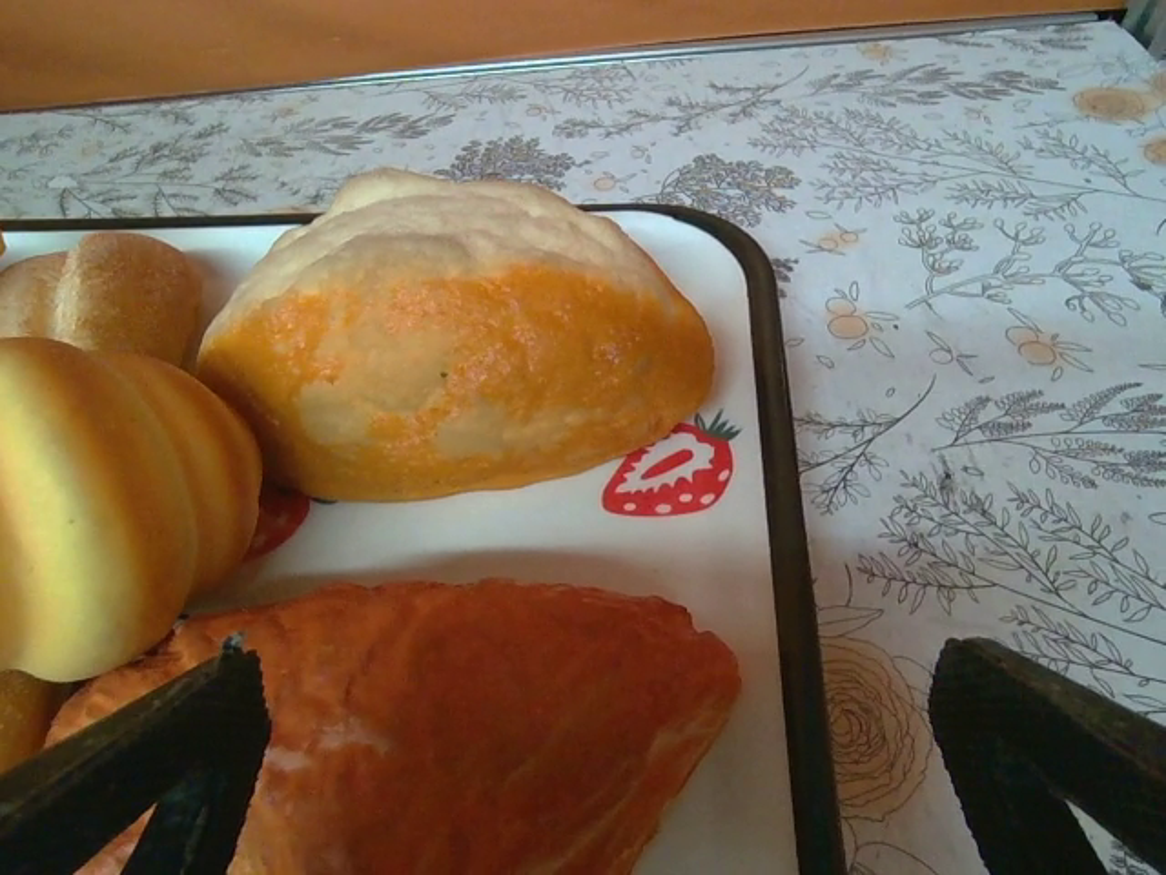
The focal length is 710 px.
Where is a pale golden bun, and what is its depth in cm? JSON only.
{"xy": [443, 338], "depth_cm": 16.7}
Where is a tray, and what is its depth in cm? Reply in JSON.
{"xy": [718, 551], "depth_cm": 18.3}
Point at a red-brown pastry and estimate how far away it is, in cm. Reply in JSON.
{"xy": [492, 728], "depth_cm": 12.1}
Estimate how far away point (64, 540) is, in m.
0.122
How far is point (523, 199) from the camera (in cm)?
19.5
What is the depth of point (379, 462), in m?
0.183
